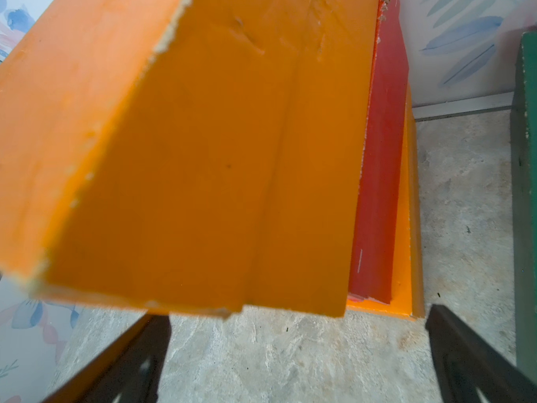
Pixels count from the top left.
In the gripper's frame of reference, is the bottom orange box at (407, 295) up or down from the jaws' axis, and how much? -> Down: 10 cm.
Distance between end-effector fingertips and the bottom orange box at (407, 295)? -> 16 cm.
